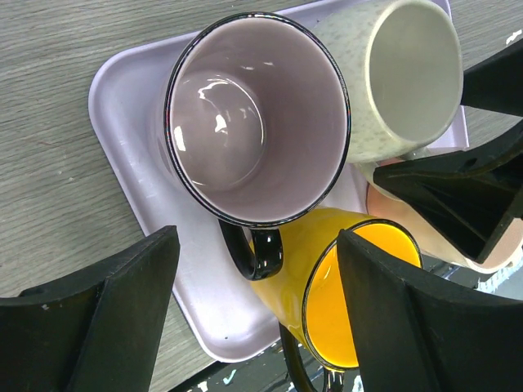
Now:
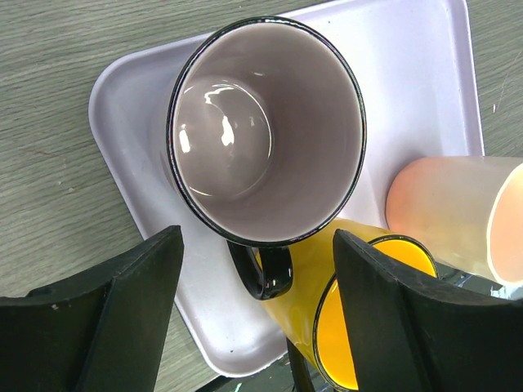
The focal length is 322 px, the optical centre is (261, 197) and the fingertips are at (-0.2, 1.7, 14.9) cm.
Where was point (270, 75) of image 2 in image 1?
[260, 69]
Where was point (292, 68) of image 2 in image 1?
[280, 61]
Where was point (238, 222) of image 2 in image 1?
[232, 206]
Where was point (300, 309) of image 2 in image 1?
[290, 292]
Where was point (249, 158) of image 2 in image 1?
[243, 149]
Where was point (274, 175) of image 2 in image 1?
[266, 164]
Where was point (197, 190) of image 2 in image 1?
[194, 180]
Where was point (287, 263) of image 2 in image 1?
[277, 244]
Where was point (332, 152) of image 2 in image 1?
[318, 139]
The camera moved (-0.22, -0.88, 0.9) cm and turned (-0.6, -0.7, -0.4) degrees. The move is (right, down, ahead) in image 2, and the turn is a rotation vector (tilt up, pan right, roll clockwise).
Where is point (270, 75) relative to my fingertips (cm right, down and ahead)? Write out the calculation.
Same point in image 1: (260, 69)
Lens distortion: small
Corrected for the turn = (260, 69) rotated by (0.6, 0.7, 0.4) degrees = (265, 65)
Shift in y = 65 - 75 = -10 px
Pixels from centre = 65 - 197 = -132 px
Depth = (focal length · move down - pixels from centre · move ahead) / shift = (322 · (-0.88) - (-132) · 0.9) / (-10) = (-283.36 - (-118.8)) / (-10) = -164.56 / (-10) = 16.5 cm
Right of the camera = (x - centre x) · depth / focal length = (270 - 261) · 16.5 / 322 = 0.5 cm
Down from the camera = (y - centre y) · depth / focal length = (75 - 197) · 16.5 / 322 = -6.3 cm
From the fingertips = (right, down, depth) - fingertips = (0.5, -6.3, 16.5) - (-0.2, 1.7, 14.9) = (0.7, -8.0, 1.6) cm
Between the fingers? no
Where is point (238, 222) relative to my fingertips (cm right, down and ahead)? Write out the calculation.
Same point in image 1: (232, 206)
Lens distortion: small
Corrected for the turn = (232, 206) rotated by (0.6, 0.7, 0.4) degrees = (236, 202)
Shift in y = 202 - 222 = -20 px
Pixels from centre = 202 - 197 = 5 px
Depth = (focal length · move down - pixels from centre · move ahead) / shift = (322 · (-0.88) - 5 · 0.9) / (-20) = (-283.36 - 4.5) / (-20) = -287.86 / (-20) = 14.4 cm
Right of the camera = (x - centre x) · depth / focal length = (238 - 261) · 14.4 / 322 = -1.0 cm
Down from the camera = (y - centre y) · depth / focal length = (222 - 197) · 14.4 / 322 = 1.1 cm
From the fingertips = (right, down, depth) - fingertips = (-1.0, 1.1, 14.4) - (-0.2, 1.7, 14.9) = (-0.8, -0.6, -0.5) cm
Between the fingers? yes
